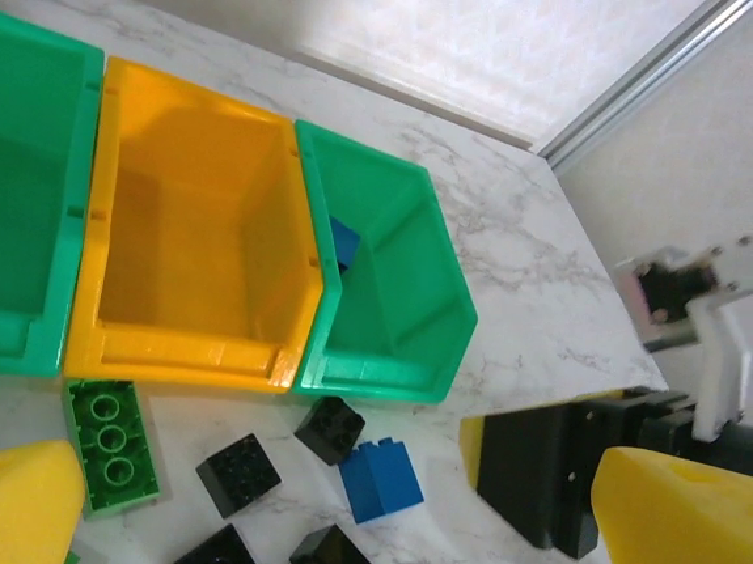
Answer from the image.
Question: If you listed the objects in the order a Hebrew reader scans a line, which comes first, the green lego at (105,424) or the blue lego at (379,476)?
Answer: the blue lego

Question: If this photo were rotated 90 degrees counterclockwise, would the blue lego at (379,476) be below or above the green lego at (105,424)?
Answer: above

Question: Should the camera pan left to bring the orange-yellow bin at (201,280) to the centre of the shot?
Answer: yes

